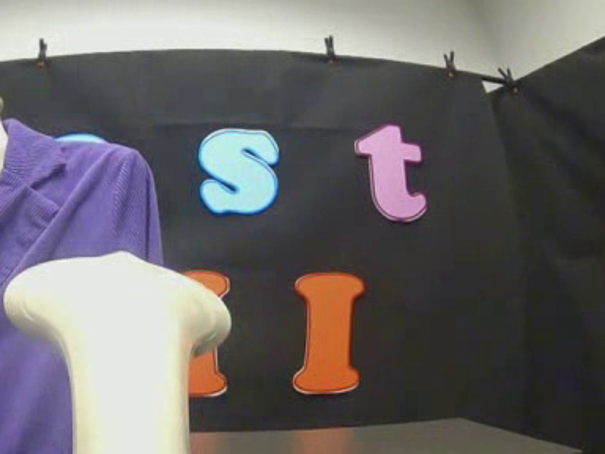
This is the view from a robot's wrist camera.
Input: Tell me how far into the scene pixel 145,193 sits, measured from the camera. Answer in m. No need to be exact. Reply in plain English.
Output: The z-distance from the camera to pixel 145,193 is 0.5 meters.
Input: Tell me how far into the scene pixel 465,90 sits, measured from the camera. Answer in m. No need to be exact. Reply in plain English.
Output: The z-distance from the camera to pixel 465,90 is 1.4 meters.
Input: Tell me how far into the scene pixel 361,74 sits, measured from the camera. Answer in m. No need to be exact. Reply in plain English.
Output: The z-distance from the camera to pixel 361,74 is 1.3 meters.
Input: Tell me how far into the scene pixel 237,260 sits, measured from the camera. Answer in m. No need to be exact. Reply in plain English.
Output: The z-distance from the camera to pixel 237,260 is 1.1 meters.
